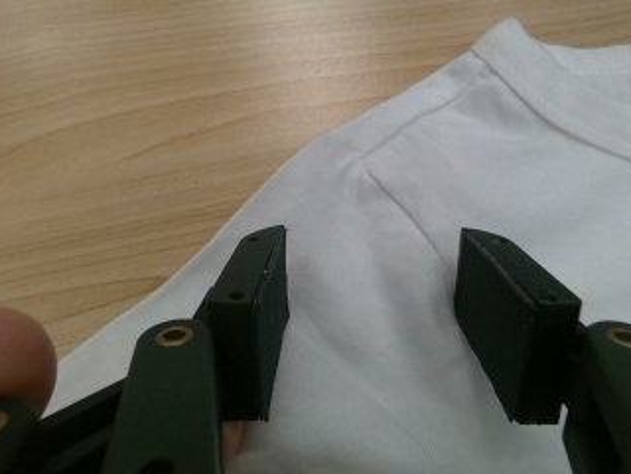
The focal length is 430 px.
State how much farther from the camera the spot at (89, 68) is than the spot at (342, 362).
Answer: About 6.1 centimeters.
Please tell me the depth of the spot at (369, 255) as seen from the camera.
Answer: About 12.1 centimeters.
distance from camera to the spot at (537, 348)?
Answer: About 6.8 centimeters.
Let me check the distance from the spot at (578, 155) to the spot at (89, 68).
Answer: About 18.1 centimeters.
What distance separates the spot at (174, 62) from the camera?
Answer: About 16.8 centimeters.
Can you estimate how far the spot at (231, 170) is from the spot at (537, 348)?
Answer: About 10.3 centimeters.
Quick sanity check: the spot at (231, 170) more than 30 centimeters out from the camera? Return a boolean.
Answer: False
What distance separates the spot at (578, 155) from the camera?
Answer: About 13.8 centimeters.
